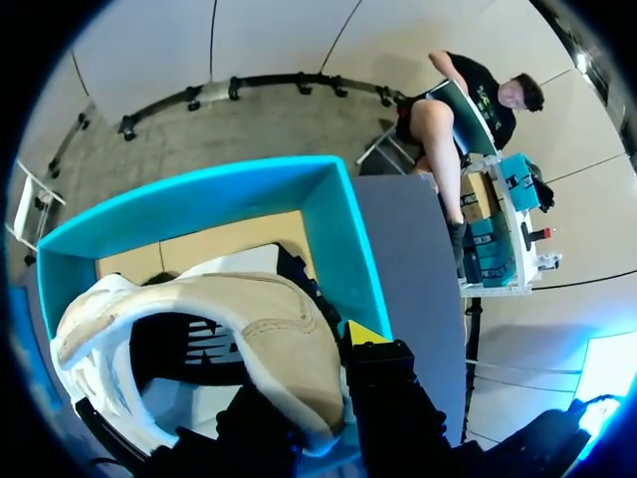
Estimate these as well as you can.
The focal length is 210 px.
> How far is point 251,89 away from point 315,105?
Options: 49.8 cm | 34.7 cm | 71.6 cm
49.8 cm
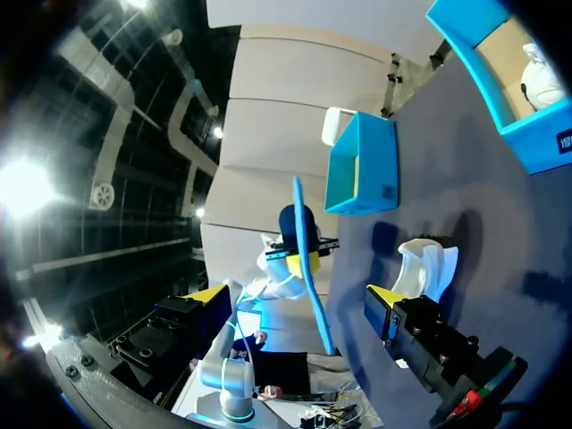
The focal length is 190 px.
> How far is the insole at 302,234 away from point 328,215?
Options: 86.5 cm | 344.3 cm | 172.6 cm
172.6 cm
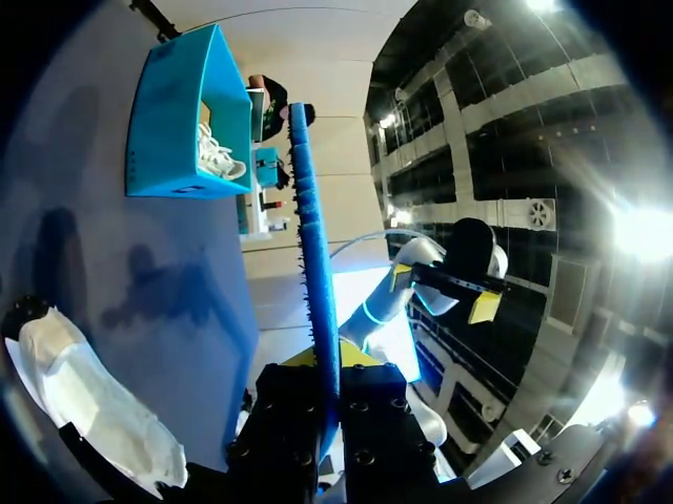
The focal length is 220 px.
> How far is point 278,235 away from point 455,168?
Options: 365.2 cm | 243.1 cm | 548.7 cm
365.2 cm
